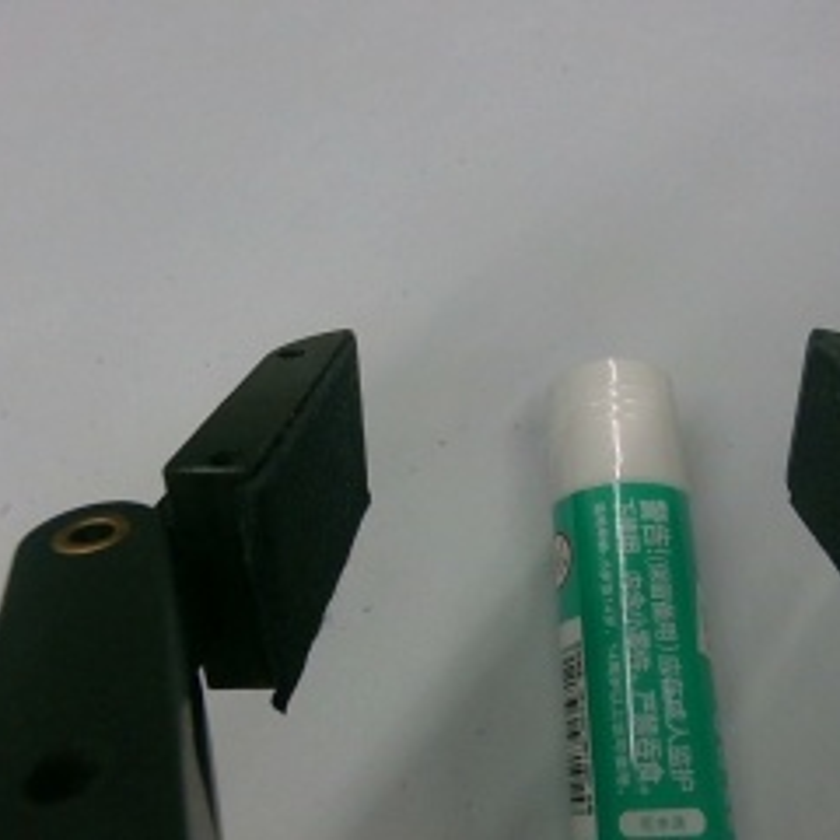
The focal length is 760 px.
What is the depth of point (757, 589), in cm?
15.0
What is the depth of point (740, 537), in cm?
15.6
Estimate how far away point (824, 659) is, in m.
0.144
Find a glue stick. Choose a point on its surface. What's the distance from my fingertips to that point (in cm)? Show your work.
Where the fingertips would meet: pixel (595, 434), depth ≈ 11.2 cm
Glue stick: pixel (624, 631), depth ≈ 12.3 cm
Ahead = object depth - fingertip depth = 12.3 - 11.2 = 1.1 cm
Right of the fingertips ≈ 0.6 cm
Down from the fingertips ≈ 3.2 cm
Distance = √(ahead² + right² + down²) = √(1.1² + 0.6² + 3.2²) = 3.4 cm
